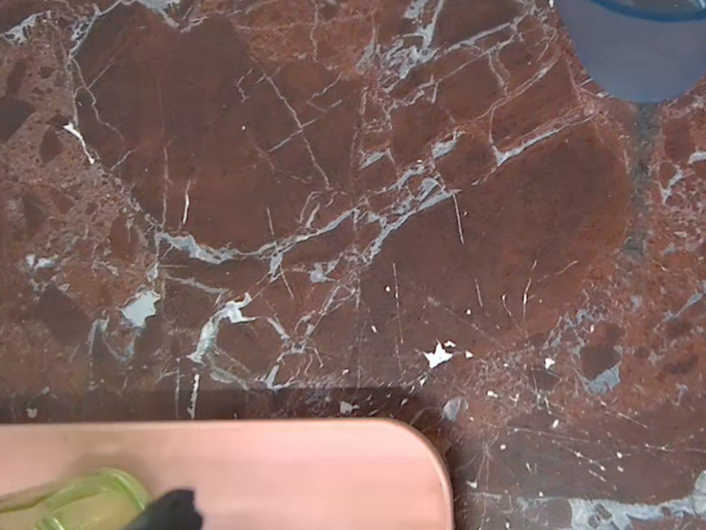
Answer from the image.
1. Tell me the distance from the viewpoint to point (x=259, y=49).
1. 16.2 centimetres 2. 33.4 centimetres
2
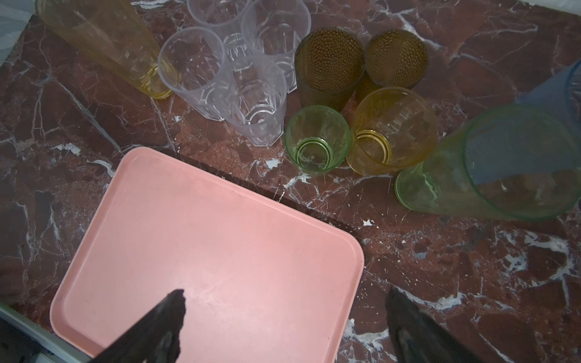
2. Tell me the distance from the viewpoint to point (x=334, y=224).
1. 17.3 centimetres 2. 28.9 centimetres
2
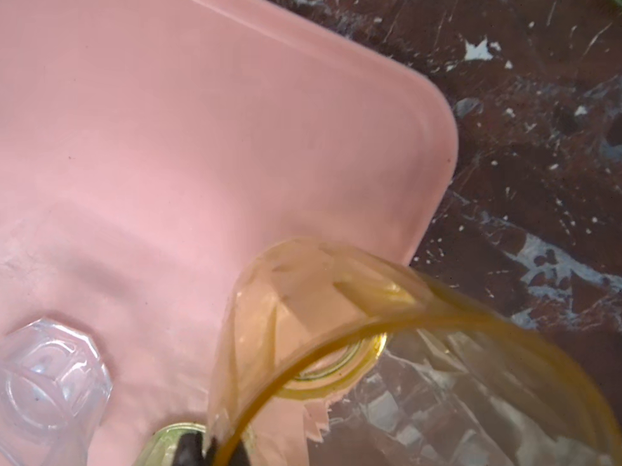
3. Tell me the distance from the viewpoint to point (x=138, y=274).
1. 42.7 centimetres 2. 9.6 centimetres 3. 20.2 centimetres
3
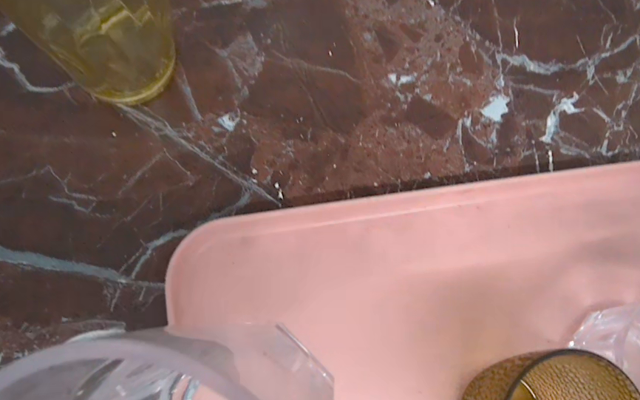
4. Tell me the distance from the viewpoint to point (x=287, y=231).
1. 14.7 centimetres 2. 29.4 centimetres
2
